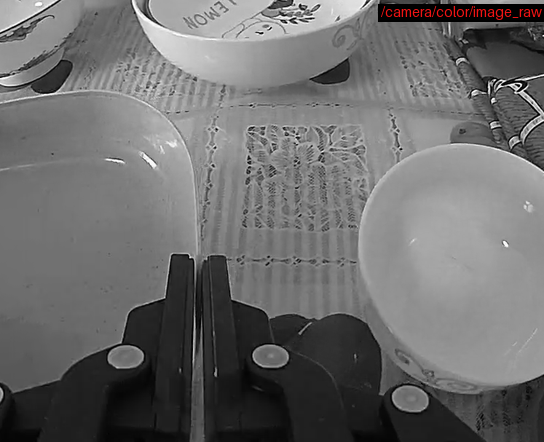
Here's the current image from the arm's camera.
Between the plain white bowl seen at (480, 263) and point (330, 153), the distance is 11.9cm.
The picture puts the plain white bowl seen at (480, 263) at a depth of 23.3cm.
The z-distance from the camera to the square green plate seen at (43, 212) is 17.1cm.
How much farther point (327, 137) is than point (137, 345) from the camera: 20.9cm.
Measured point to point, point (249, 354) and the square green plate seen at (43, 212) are 12.9cm apart.
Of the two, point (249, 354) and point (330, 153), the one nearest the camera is point (249, 354).
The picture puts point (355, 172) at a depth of 28.2cm.
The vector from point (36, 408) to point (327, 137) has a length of 25.6cm.
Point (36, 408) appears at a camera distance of 6.6cm.
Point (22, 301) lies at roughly 15.6cm from the camera.
